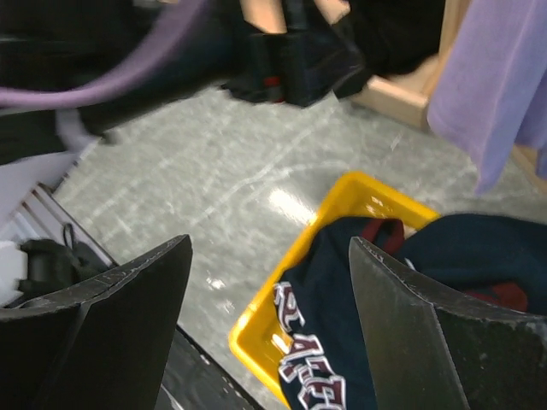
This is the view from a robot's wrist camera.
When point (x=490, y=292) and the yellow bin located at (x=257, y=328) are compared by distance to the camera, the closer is point (x=490, y=292).
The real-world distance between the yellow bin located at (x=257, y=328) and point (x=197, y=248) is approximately 164 mm.
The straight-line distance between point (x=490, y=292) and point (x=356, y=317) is 113 mm.
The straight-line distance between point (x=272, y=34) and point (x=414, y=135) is 292 mm.
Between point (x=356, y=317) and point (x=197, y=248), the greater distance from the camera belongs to point (x=197, y=248).
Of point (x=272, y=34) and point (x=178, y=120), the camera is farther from point (x=178, y=120).
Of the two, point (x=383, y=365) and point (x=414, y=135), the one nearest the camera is point (x=383, y=365).
